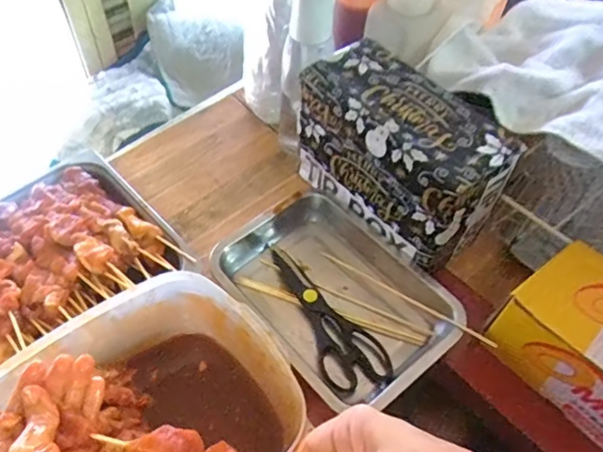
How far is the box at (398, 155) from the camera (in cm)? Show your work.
Opposite edges: (302, 71), (488, 214)
Physical size ≈ 27.8 cm
Size in the image = √((488 - 302)² + (214 - 71)²) = 235 px
Focal length ≈ 520 px
Distance from the camera = focal length · physical size / size in the image = 520 · 27.8 / 235 = 61.5 cm
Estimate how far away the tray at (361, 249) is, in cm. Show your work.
Opposite edges: (262, 213), (415, 382)
Physical size ≈ 26.5 cm
Size in the image = √((415 - 262)² + (382 - 213)²) = 228 px
Distance from the camera = focal length · physical size / size in the image = 520 · 26.5 / 228 = 60.4 cm
